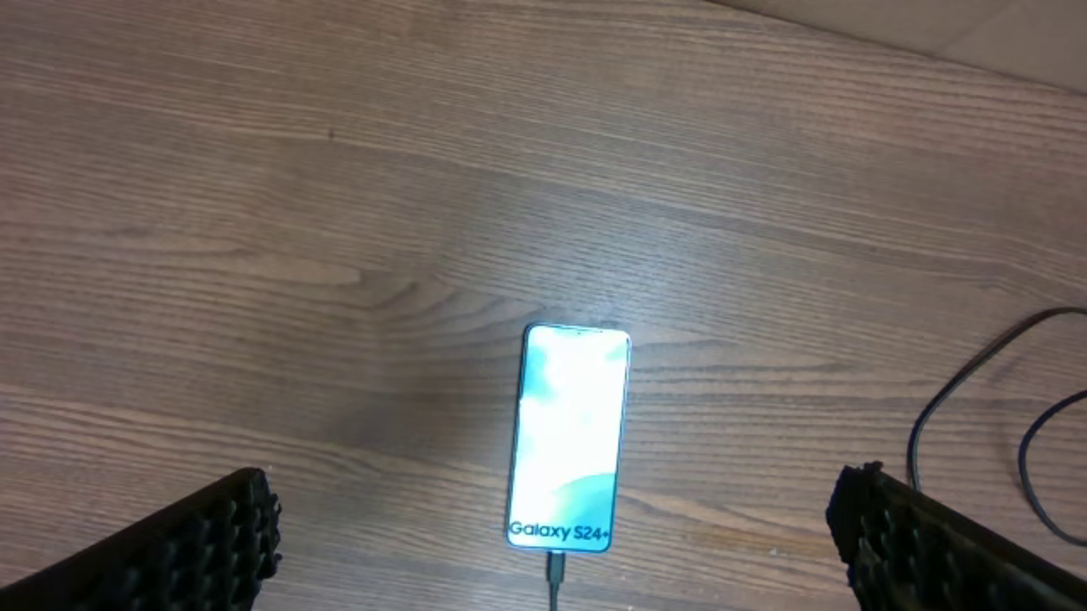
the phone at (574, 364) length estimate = 15.7 centimetres
